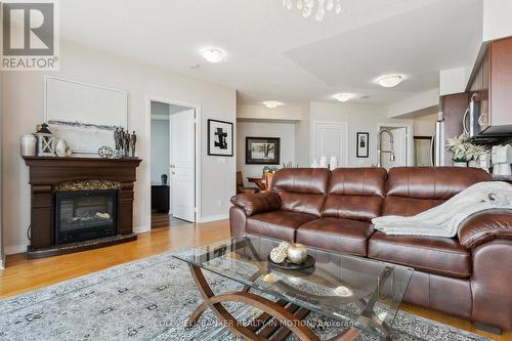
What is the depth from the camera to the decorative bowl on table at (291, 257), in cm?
153.7
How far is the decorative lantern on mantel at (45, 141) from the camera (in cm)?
293.4
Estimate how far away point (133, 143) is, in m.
3.688
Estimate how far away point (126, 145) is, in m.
3.617
